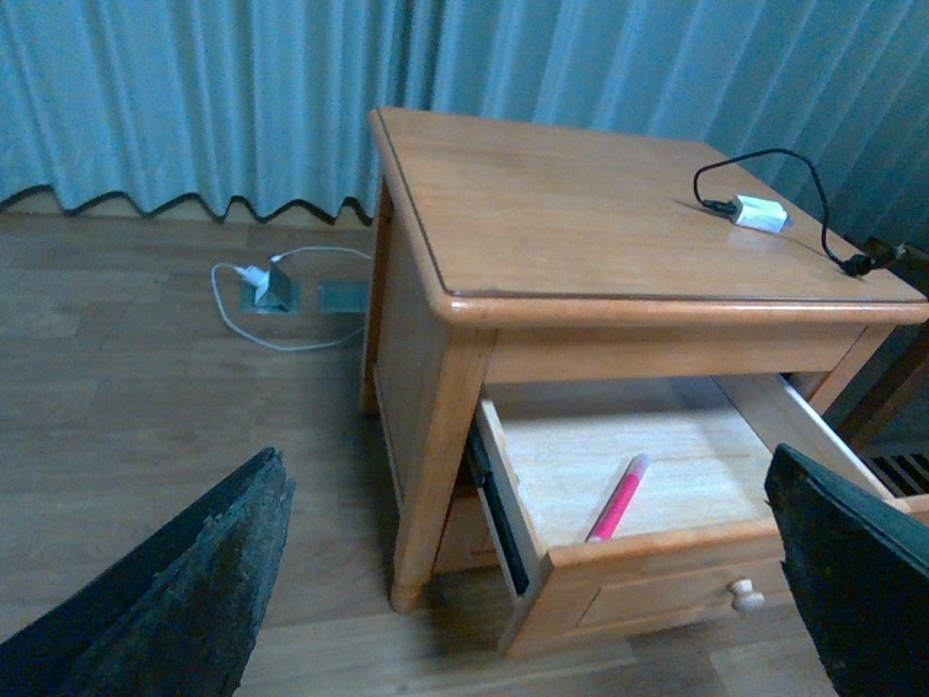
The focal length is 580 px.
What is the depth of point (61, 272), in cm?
114.1
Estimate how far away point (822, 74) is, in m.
1.430
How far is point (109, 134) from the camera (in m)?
1.229
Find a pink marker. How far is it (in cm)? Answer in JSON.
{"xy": [617, 504], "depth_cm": 53.4}
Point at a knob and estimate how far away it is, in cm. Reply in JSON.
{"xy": [746, 601], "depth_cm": 44.6}
